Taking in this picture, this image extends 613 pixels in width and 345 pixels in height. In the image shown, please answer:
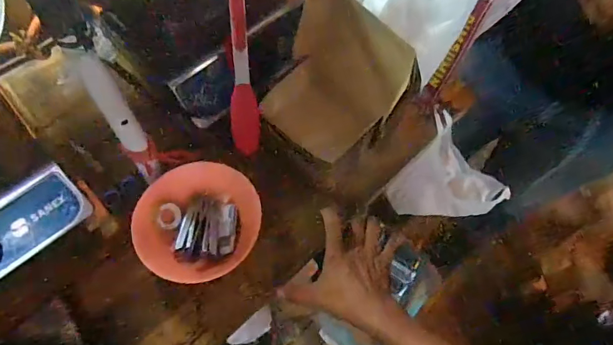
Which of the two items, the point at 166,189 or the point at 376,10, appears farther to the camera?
the point at 166,189

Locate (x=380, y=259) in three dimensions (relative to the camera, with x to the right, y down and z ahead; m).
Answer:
(0.097, 0.113, 0.547)

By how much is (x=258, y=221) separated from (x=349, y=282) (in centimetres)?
14.3

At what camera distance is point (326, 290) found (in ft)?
1.751

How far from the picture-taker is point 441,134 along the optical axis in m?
0.710

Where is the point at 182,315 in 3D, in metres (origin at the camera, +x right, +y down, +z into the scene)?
(-0.165, 0.190, 0.558)

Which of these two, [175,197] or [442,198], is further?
[442,198]

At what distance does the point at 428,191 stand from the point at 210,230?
0.418 m

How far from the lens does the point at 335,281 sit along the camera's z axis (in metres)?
0.533

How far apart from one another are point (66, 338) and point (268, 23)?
0.524m

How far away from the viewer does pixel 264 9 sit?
706 mm

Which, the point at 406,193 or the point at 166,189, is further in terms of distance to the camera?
the point at 406,193

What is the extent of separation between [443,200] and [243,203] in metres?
0.388

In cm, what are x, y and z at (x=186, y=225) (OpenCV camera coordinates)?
(-16.9, 7.4, 59.3)

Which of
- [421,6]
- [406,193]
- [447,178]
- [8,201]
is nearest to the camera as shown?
[421,6]

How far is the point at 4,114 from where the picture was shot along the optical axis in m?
0.598

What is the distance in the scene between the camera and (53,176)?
1.790 ft

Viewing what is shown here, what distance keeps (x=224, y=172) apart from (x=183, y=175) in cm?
5.6

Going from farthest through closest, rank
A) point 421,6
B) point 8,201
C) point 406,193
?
point 406,193
point 8,201
point 421,6

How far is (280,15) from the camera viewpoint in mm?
664

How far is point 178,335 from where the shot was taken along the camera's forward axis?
55.0cm

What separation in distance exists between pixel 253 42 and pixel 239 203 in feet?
0.879

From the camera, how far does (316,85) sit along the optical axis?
56.7 cm
